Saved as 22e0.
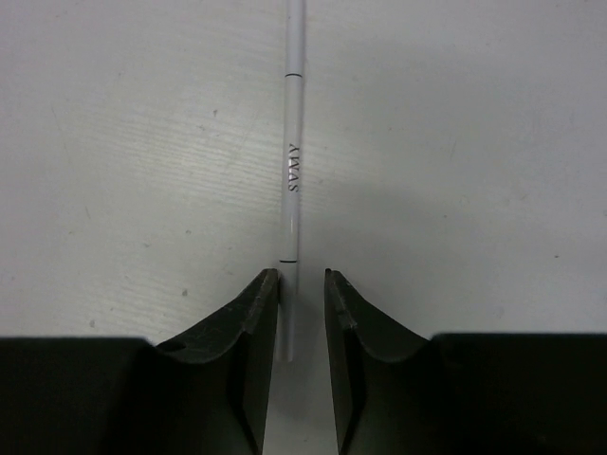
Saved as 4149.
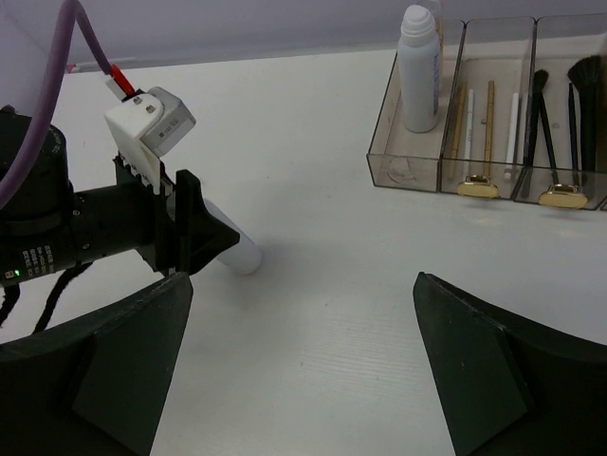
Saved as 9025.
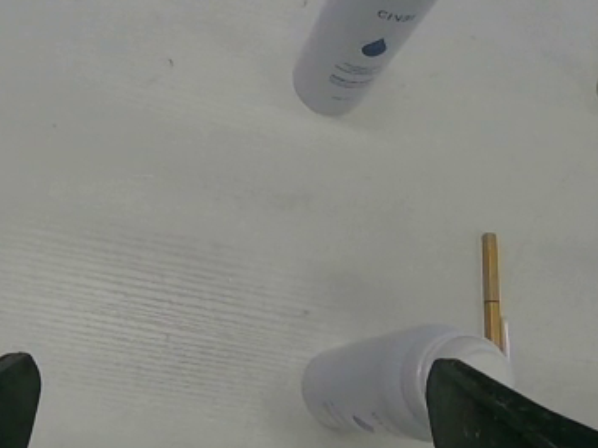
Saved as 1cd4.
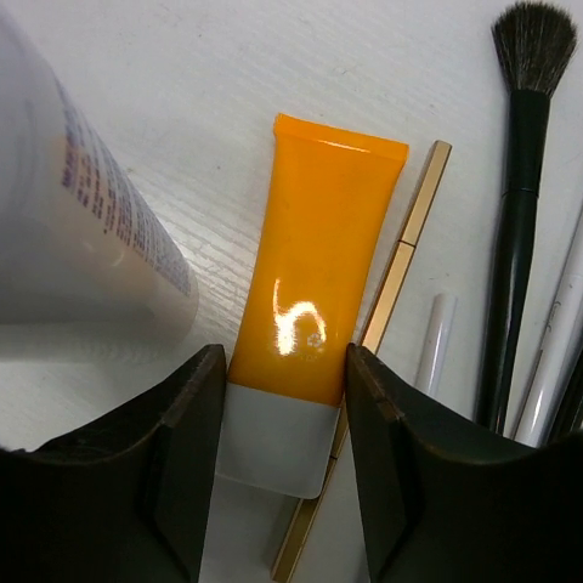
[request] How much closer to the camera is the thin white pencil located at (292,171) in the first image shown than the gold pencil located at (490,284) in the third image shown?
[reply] 8.9 inches
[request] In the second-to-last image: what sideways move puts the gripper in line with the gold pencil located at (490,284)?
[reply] right 5.4 inches
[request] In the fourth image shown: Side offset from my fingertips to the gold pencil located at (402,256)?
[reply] right 1.6 inches
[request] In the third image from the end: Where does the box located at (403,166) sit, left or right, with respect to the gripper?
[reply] right
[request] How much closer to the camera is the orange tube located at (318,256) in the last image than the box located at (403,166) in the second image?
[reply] 10.7 inches
